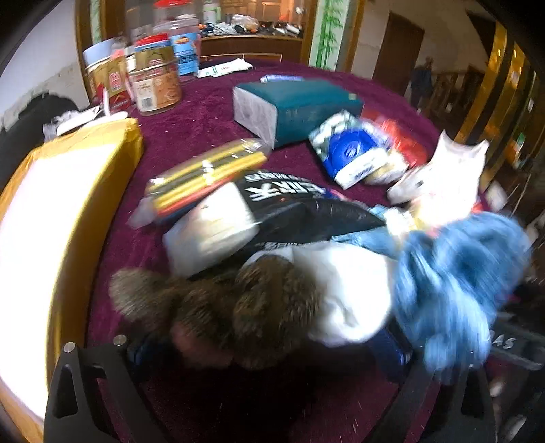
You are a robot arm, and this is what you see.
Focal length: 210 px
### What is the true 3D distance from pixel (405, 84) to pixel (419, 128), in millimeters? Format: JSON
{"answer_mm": 4651}

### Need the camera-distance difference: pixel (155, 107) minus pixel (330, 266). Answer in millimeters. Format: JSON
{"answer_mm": 162}

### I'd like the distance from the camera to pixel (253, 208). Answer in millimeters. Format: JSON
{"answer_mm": 99}

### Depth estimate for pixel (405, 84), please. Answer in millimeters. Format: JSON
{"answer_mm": 2846}

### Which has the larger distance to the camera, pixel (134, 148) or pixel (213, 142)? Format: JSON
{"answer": "pixel (213, 142)"}

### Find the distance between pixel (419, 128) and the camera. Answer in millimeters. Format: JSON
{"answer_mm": 329}

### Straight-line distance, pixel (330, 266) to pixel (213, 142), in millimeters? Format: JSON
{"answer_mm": 189}

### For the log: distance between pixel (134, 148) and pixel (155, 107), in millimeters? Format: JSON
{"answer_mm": 138}

